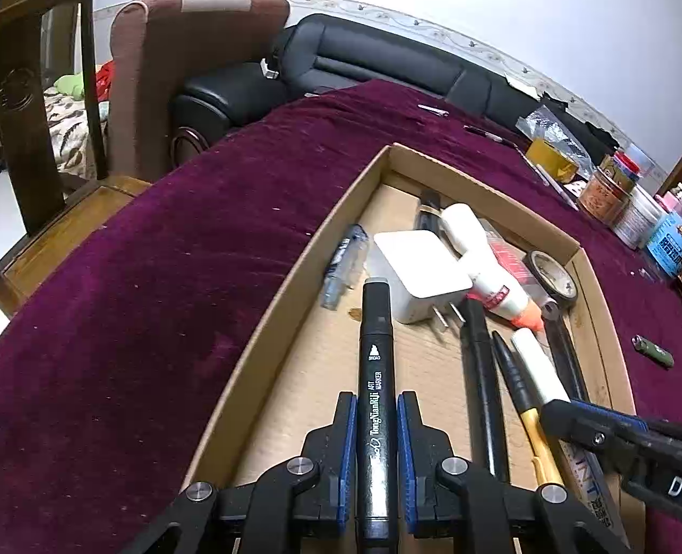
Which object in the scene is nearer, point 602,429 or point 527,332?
point 602,429

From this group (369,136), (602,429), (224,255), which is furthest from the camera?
(369,136)

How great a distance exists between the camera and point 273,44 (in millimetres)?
1306

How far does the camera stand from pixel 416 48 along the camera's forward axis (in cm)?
120.8

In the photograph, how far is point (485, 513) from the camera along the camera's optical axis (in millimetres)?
52

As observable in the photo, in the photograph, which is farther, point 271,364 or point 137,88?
point 137,88

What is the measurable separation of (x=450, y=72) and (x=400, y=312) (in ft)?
4.78

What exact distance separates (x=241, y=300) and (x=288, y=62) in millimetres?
1524

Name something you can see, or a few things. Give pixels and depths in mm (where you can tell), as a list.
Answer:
- wooden chair (23, 134)
- black art marker (375, 365): 129 mm
- shallow cardboard tray (286, 306): 133 mm

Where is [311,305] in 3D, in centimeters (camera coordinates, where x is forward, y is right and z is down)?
(16.6, -1.5, 1.4)

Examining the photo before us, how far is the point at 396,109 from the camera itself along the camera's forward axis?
0.46 m

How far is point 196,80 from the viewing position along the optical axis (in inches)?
40.59

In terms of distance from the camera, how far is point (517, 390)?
152 mm

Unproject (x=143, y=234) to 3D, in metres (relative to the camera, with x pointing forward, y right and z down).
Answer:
(0.169, -0.116, -0.028)

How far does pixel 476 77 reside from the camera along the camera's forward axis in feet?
3.90

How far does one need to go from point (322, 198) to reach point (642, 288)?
0.48m

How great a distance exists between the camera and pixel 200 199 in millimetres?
201

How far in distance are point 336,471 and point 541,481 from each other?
0.403 feet
